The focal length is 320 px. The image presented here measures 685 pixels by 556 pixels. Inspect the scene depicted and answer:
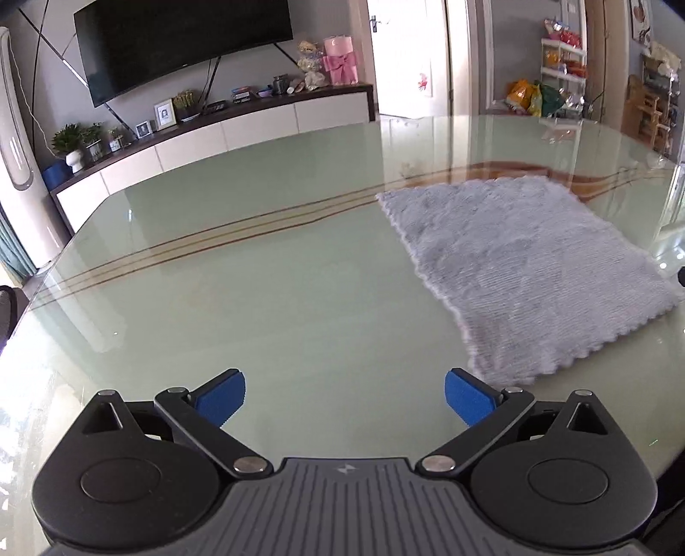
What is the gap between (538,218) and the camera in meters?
0.256

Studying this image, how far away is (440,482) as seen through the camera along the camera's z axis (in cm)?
5.7

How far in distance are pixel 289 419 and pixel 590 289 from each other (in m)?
0.219

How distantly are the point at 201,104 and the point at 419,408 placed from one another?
1997mm

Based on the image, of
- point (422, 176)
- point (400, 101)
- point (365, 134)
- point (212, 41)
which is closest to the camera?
point (422, 176)

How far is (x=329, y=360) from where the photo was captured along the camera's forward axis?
179 mm

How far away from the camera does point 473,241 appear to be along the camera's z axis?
0.794 feet

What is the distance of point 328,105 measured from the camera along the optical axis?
142.0 cm

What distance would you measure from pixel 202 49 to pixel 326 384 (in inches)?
74.53

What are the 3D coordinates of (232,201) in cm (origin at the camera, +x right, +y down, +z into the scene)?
(-13.4, -11.6, 35.7)

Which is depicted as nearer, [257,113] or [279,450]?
[279,450]

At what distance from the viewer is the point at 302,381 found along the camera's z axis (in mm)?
170

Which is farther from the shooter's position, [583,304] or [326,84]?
[326,84]

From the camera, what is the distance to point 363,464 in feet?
0.207

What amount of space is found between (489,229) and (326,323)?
0.165m

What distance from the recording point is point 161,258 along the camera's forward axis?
286 millimetres

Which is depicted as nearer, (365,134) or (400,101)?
(365,134)

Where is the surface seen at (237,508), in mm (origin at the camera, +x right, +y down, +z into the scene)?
(-21, 41, 50)

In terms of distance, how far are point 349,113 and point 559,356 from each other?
5.420ft

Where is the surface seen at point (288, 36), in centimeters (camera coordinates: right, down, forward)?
(-30.2, -142.2, 129.3)

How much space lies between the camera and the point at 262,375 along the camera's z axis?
0.176 meters

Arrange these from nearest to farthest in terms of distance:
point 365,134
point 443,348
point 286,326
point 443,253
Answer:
point 443,348 < point 286,326 < point 443,253 < point 365,134

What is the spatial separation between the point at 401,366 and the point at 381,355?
0.54 inches
